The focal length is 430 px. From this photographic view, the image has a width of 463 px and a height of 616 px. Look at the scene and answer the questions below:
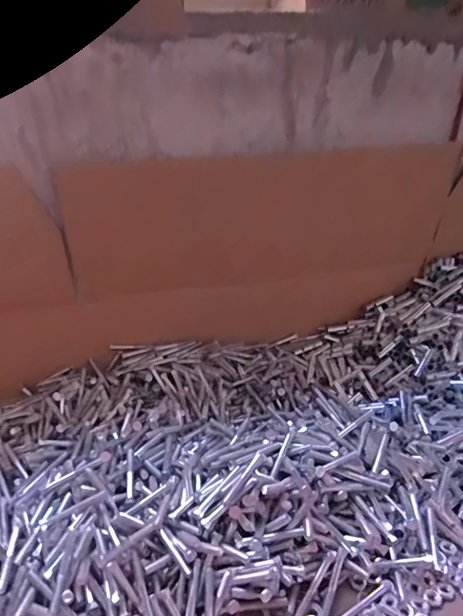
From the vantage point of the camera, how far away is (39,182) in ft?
1.519

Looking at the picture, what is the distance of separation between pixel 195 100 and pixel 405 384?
0.405 metres

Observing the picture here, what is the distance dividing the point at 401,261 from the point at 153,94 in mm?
387

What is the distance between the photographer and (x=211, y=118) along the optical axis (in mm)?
499

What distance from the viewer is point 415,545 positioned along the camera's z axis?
0.351 meters

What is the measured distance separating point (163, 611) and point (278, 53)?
21.04 inches

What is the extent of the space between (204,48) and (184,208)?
16.0 cm

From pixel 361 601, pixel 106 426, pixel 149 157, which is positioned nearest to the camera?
pixel 361 601

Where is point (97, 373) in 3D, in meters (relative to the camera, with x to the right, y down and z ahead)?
(-0.175, 0.088, 0.540)

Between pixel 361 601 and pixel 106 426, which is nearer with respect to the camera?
pixel 361 601

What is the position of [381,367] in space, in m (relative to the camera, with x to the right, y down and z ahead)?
(0.197, 0.083, 0.566)

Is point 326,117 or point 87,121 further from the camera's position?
point 326,117

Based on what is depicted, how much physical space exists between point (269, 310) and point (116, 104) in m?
0.328

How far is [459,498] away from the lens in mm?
401

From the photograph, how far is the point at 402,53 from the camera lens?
0.534 m

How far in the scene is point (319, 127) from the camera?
53.1 centimetres

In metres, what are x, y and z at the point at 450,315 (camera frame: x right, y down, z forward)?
(0.288, 0.016, 0.583)

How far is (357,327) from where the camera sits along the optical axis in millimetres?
627

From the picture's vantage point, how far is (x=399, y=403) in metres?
0.505

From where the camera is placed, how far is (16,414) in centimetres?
49.0

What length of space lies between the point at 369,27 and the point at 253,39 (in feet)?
0.437

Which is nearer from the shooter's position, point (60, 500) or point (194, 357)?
point (60, 500)

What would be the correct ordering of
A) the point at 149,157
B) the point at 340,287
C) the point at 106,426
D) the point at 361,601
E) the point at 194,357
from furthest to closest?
the point at 340,287 → the point at 194,357 → the point at 149,157 → the point at 106,426 → the point at 361,601
